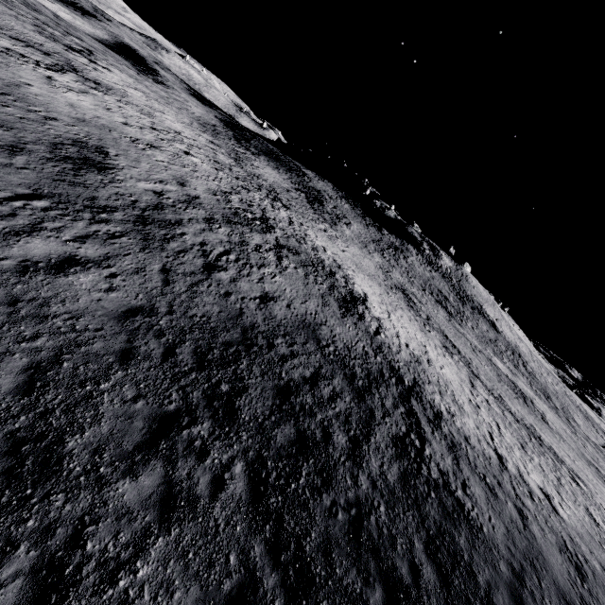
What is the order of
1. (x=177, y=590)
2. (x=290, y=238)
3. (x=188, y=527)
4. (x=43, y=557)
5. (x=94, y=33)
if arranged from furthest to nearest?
(x=94, y=33) → (x=290, y=238) → (x=188, y=527) → (x=177, y=590) → (x=43, y=557)

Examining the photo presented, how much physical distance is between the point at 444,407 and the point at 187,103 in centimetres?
6891

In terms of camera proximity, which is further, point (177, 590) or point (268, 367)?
point (268, 367)

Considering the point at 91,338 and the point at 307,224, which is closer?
the point at 91,338

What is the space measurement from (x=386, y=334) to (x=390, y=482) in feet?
39.7

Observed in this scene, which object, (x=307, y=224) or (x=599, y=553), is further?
(x=307, y=224)

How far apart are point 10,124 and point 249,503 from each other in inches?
726

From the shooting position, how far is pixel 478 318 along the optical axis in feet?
217

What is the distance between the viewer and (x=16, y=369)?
695cm

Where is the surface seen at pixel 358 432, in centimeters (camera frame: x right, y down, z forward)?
(210, 484, 1127)

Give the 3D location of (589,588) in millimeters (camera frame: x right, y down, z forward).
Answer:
(10914, 10878, 11508)

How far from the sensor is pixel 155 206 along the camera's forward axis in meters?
15.7

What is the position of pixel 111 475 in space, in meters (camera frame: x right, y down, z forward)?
(-4.02, 3.65, 6.36)

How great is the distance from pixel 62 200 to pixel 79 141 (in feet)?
21.0

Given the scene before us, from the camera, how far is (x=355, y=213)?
73250 millimetres

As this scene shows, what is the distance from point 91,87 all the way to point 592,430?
284 feet

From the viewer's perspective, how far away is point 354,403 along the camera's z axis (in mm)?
12508

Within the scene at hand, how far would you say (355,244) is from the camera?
166ft

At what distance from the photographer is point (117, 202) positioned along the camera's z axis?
46.0ft

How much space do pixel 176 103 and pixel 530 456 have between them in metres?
64.1

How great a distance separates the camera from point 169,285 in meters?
11.9

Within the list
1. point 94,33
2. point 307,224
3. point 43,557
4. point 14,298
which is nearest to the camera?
point 43,557

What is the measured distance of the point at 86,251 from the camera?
1077 cm
